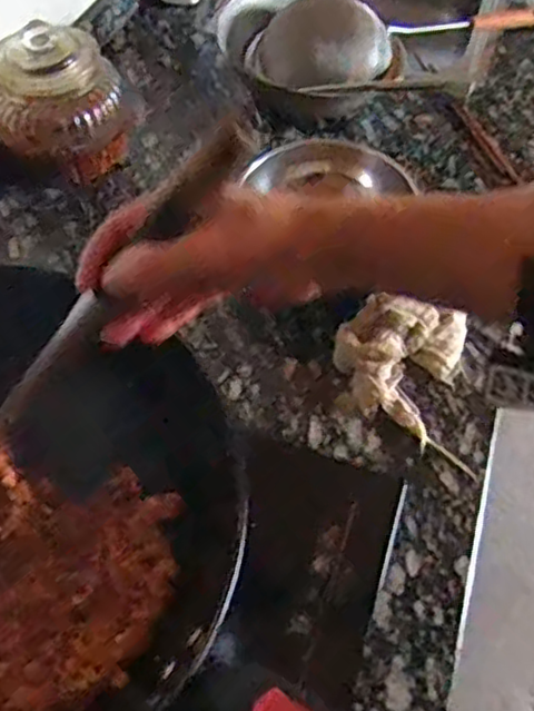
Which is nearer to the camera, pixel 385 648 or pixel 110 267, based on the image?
pixel 110 267

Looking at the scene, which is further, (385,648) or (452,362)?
(452,362)

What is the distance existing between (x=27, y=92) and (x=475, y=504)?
0.573m

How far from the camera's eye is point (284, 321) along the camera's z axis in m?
0.717

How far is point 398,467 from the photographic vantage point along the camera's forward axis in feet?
2.097

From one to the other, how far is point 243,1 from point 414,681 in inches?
29.91

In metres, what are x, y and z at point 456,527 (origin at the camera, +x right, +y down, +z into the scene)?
(0.150, 0.134, 0.614)

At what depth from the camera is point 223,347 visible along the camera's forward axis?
70.2 centimetres

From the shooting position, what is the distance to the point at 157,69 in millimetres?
966

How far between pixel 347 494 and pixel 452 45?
73.9 cm

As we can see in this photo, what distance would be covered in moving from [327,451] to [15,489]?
0.262 metres

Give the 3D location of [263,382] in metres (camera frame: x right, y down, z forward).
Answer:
(-0.003, 0.023, 0.691)

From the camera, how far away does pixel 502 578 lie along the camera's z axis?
1345 mm

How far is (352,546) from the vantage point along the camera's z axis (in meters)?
0.601

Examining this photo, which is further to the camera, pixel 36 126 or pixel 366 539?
pixel 36 126

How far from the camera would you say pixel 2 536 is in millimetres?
484

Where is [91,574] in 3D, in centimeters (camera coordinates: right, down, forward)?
(-10.7, 13.2, 49.0)

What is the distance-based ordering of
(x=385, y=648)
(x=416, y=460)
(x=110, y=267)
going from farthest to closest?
(x=416, y=460) > (x=385, y=648) > (x=110, y=267)

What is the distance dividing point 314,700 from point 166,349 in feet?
0.844

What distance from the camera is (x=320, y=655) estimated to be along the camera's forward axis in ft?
1.825

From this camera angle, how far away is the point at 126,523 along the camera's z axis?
0.505 meters

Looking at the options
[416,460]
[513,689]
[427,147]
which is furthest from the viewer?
[513,689]

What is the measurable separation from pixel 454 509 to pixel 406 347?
0.148 m
